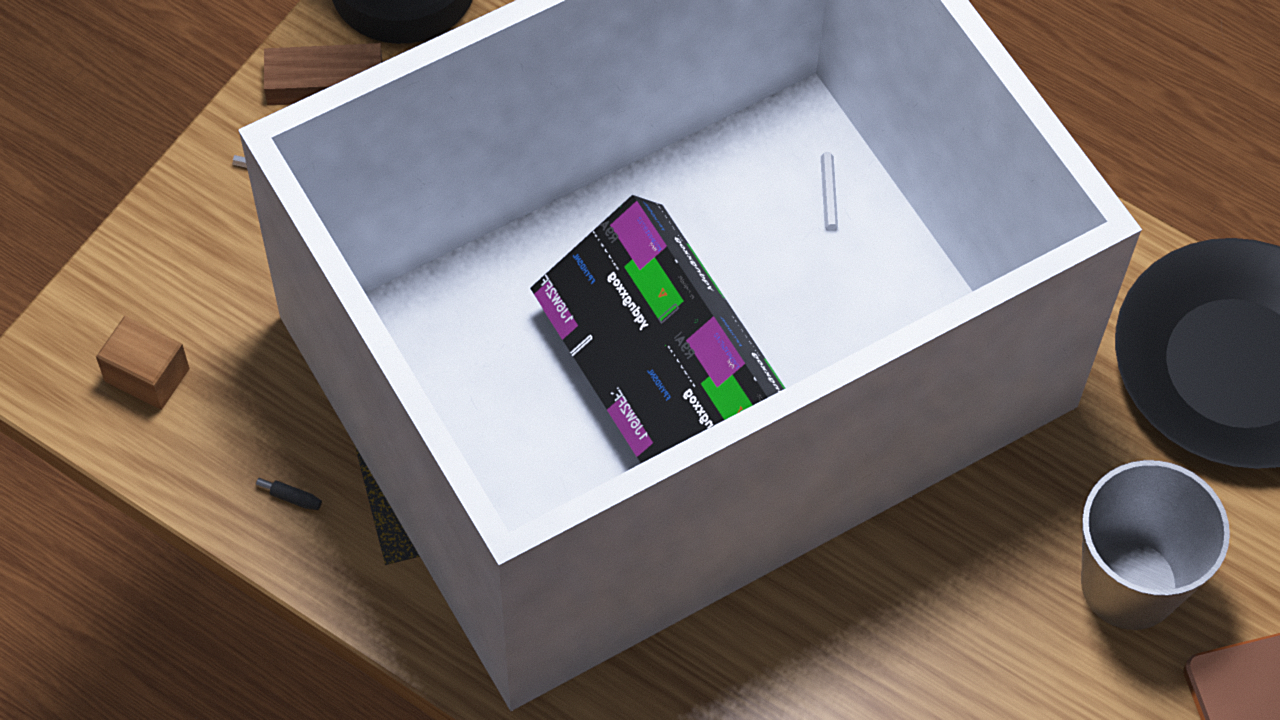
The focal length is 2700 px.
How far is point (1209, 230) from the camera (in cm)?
252.5
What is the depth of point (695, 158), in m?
1.745
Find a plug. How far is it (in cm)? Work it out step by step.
Pixel: (290, 494)
Opposite edges: (256, 481), (320, 505)
Span in pixels = √((320 - 256)² + (505 - 481)²) = 68 px
Physical span ≈ 4.2 cm
Depth = focal length · physical span / span in pixels = 2700 · 4.2 / 68 = 166.8 cm
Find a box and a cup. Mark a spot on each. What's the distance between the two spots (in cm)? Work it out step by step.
Box: pixel (653, 330), depth ≈ 161.8 cm
Cup: pixel (1149, 542), depth ≈ 162.2 cm
Gap across the image ≈ 32.4 cm
Depth gap = 162.2 - 161.8 = 0.4 cm
Straight-line distance = √(gap across the image² + depth gap²) = √(32.4² + 0.4²) = 32.4 cm
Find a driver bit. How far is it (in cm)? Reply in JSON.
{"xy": [829, 191], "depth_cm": 172.7}
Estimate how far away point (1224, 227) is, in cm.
252.7
